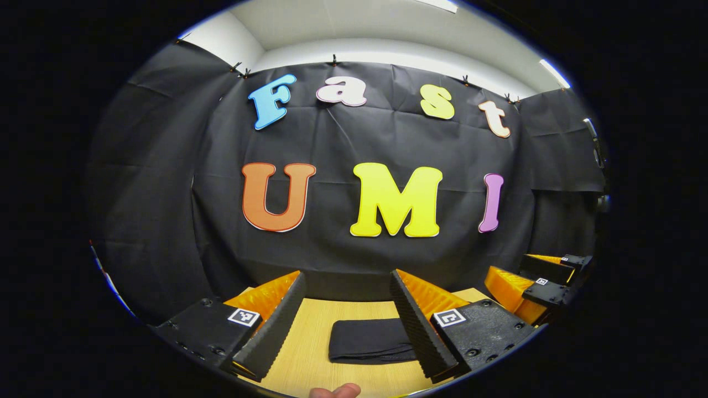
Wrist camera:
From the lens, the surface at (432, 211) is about 22.0 in away.
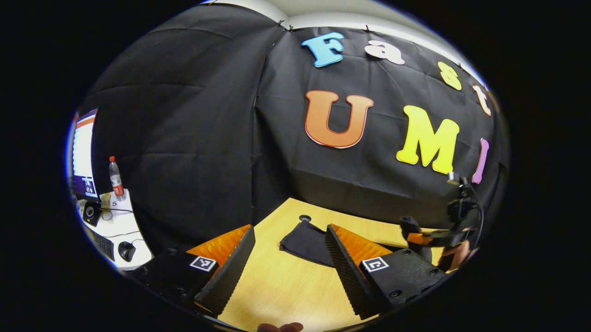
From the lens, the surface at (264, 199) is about 33.0 in away.
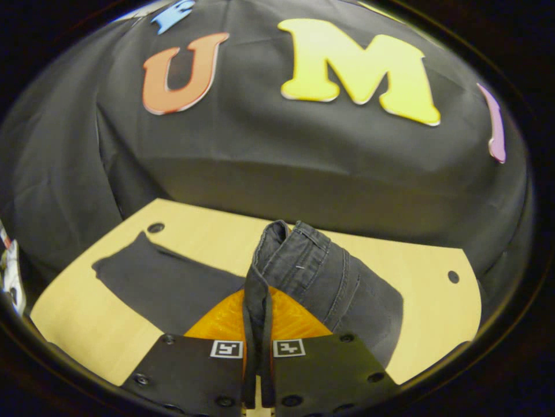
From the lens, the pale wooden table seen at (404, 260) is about 14.0 in away.
